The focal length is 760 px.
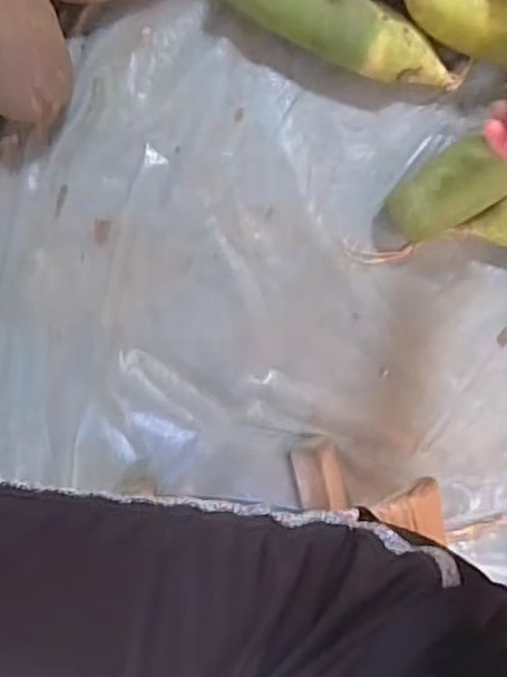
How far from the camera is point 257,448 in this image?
668 millimetres

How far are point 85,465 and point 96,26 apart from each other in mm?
371

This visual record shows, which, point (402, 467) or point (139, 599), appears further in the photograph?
point (402, 467)

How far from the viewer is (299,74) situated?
0.641m

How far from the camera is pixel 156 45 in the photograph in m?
0.627

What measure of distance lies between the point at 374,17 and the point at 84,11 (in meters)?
0.239

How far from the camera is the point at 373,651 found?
0.335 metres

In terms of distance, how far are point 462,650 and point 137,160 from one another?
1.500 feet

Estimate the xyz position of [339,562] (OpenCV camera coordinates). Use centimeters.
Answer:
(4.2, 10.9, 37.5)

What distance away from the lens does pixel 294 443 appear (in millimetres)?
671

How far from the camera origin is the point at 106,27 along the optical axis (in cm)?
62.2

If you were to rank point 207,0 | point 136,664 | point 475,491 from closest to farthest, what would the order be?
point 136,664 → point 207,0 → point 475,491

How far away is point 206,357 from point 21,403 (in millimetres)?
162

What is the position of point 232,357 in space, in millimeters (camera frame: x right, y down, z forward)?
(-19, 16, 663)

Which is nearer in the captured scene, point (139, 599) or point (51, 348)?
point (139, 599)

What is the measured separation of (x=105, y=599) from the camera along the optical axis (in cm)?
32.7

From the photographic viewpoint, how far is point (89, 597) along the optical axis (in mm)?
326

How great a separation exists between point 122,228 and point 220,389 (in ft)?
0.537

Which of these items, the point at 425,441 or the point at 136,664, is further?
the point at 425,441

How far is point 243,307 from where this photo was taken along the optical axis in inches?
26.00

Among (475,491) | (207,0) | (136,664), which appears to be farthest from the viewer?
(475,491)

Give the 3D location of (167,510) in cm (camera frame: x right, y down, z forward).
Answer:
(-4.2, 8.3, 36.8)

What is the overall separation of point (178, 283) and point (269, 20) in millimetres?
228
